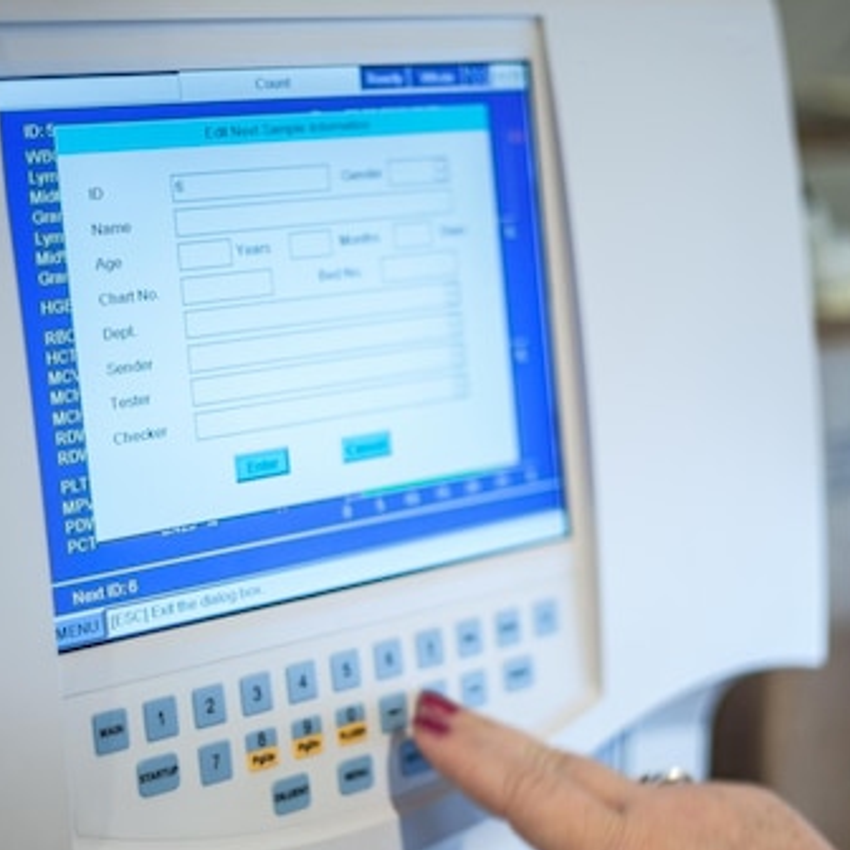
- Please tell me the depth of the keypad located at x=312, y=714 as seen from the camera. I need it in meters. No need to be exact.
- ~0.72 m
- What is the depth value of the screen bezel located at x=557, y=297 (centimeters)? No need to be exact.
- ~77 cm
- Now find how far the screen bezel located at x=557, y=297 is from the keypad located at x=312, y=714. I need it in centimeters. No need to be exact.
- ~16 cm
